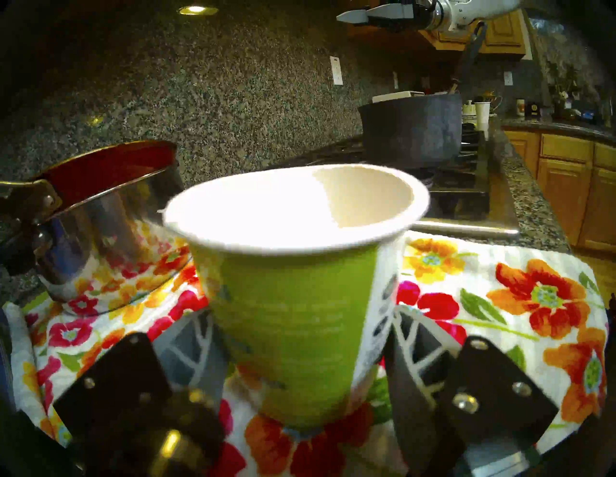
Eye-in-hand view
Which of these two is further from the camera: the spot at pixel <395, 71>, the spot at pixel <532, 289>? spot at pixel <395, 71>
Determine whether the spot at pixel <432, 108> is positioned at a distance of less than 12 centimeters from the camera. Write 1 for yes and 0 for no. 0
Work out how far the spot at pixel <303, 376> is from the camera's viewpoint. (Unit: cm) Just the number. 7
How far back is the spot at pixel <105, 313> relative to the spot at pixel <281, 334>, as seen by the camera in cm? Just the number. 13
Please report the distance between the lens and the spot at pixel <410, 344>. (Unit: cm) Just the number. 8
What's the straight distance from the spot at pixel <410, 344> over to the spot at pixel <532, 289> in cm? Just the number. 12
